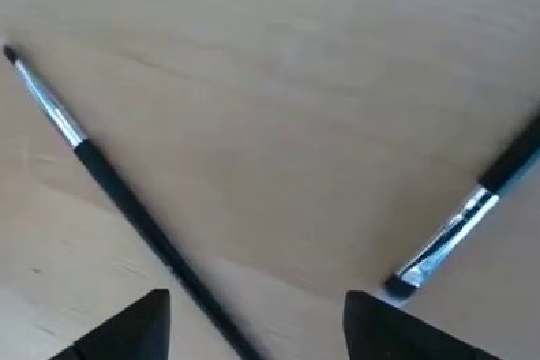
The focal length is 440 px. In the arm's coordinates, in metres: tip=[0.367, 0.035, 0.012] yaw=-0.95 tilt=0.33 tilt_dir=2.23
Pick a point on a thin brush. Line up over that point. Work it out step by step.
Thin brush: at (143, 225)
Spot straight below the gripper: (282, 270)
Offset right in the picture ≈ -0.042 m
Offset up in the picture ≈ 0.010 m
Picture right, in the arm's axes = (cos(yaw), sin(yaw)) = (cos(-0.95), sin(-0.95)) = (0.582, -0.813)
Picture up, in the arm's axes = (-sin(yaw), cos(yaw)) = (0.813, 0.582)
Move = offset right · picture right + offset up · picture up = -0.042 · (0.582, -0.813) + 0.010 · (0.813, 0.582) = (-0.016, 0.040) m
New position = tip + move = (0.367, 0.035) + (-0.016, 0.040) = (0.351, 0.075) m
Length of the move = √((-0.016)² + 0.040²) = 0.043 m
Lined up to begin with (within 0.02 m)? 0.043 ≥ 0.02, so no
